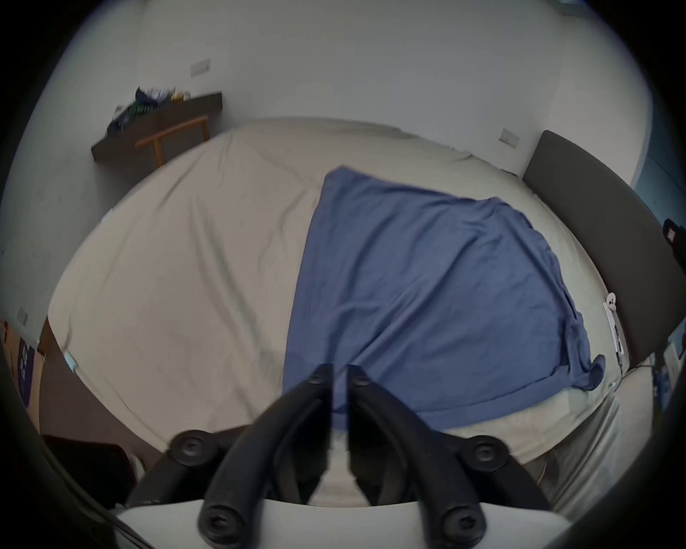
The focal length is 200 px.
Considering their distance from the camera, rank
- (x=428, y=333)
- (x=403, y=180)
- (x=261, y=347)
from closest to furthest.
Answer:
(x=261, y=347) → (x=428, y=333) → (x=403, y=180)

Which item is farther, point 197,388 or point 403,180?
point 403,180

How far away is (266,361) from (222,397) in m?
0.06

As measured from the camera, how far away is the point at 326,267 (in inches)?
10.27

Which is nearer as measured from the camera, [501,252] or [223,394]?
[223,394]

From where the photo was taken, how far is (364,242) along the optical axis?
0.982 ft

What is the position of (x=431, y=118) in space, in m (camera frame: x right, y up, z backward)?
(0.558, 0.993, -0.954)

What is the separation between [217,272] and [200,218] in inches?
6.04

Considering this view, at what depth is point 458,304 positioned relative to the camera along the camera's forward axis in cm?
25.1

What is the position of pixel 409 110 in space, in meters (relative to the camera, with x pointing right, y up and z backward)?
(0.411, 1.017, -0.943)

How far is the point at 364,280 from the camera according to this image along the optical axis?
0.838ft

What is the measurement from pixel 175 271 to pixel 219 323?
4.72 inches

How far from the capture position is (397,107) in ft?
3.08

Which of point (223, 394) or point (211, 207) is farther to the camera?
point (211, 207)

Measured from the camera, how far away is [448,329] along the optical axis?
22.4cm

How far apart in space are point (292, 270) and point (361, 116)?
4.114 ft

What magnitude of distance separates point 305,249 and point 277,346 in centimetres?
14.1

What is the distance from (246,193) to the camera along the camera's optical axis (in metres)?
0.36

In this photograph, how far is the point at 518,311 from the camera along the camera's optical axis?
0.834 feet

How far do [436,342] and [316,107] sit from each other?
1.39 m

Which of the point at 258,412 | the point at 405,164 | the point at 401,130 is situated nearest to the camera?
the point at 258,412

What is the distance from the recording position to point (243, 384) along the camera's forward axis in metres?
0.16

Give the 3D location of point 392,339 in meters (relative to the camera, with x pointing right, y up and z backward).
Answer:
(0.052, -0.068, -0.207)
